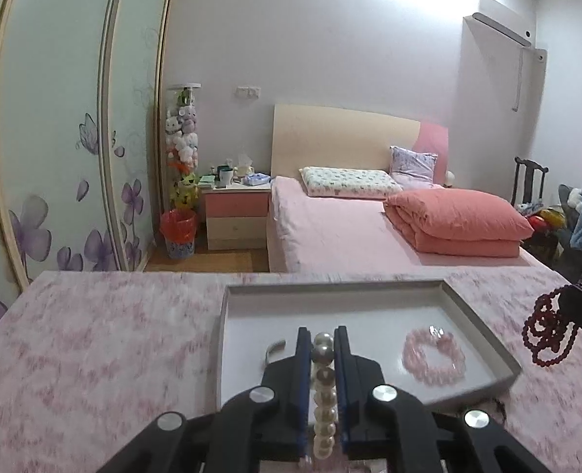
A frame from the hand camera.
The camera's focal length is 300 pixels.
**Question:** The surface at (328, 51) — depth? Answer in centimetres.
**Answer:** 197.3 centimetres

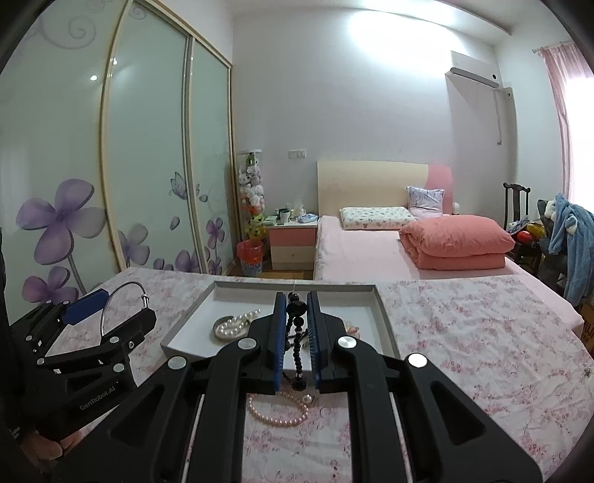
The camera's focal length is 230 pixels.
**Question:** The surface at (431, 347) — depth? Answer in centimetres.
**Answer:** 27.7 centimetres

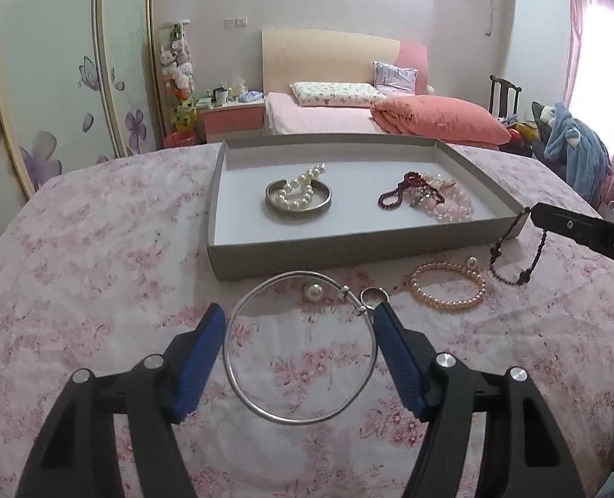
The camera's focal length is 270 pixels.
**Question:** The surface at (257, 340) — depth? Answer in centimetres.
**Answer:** 16.1 centimetres

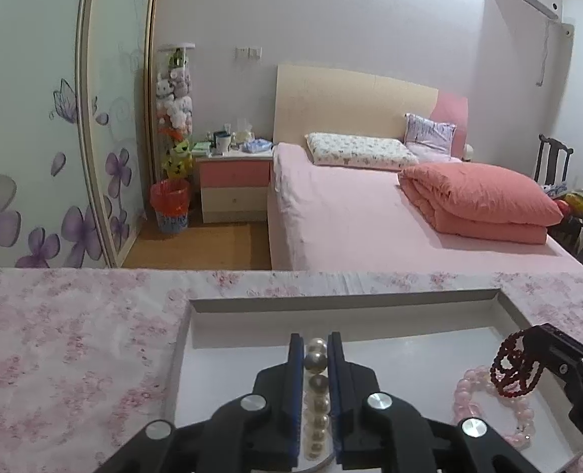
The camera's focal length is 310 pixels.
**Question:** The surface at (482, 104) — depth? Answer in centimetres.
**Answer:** 205.1 centimetres

